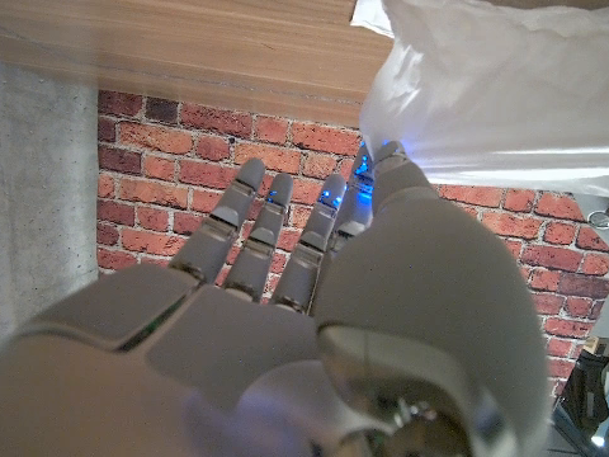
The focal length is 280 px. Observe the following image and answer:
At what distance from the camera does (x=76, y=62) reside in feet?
1.650

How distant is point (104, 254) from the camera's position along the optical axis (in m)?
0.836

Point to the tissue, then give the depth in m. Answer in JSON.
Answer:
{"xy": [532, 88], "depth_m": 0.132}

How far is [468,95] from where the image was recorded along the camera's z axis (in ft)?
0.428

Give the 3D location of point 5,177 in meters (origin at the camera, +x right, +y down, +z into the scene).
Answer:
(-0.651, -0.102, 0.629)

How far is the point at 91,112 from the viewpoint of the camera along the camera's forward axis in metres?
0.757

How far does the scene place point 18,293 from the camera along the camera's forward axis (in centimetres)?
68.3

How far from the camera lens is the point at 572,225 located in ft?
2.645

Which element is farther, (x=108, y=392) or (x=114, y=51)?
(x=114, y=51)

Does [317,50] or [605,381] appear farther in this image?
[605,381]

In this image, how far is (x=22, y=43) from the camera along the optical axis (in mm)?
443

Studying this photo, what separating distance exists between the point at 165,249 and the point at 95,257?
214 mm

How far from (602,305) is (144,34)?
129.9cm

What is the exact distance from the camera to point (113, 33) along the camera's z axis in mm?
344

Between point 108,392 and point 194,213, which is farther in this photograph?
point 194,213

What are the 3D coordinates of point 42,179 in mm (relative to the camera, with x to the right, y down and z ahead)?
(-647, -110, 711)

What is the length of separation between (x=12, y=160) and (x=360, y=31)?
0.796 m

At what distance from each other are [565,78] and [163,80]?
0.595 m
